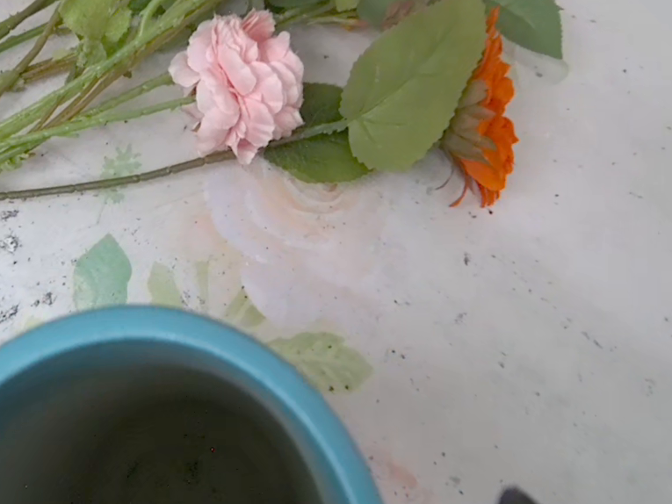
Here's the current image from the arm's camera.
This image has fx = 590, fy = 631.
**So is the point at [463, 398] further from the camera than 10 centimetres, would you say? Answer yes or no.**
Yes

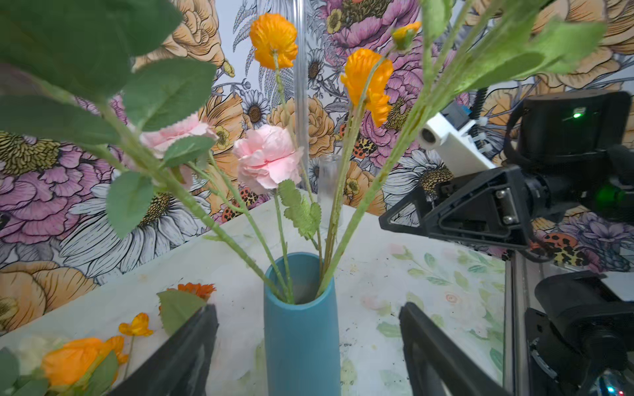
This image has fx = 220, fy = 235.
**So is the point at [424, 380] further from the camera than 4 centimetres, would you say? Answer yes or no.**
Yes

